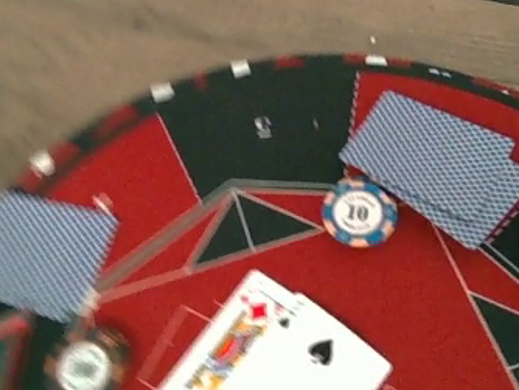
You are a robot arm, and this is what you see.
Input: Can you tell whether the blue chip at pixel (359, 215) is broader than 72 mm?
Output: no
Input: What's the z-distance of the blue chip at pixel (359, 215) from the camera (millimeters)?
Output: 345 mm.
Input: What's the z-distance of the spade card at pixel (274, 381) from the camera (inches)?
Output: About 12.2 in from the camera.
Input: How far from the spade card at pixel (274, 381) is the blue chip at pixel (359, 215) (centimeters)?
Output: Roughly 10.2 cm.
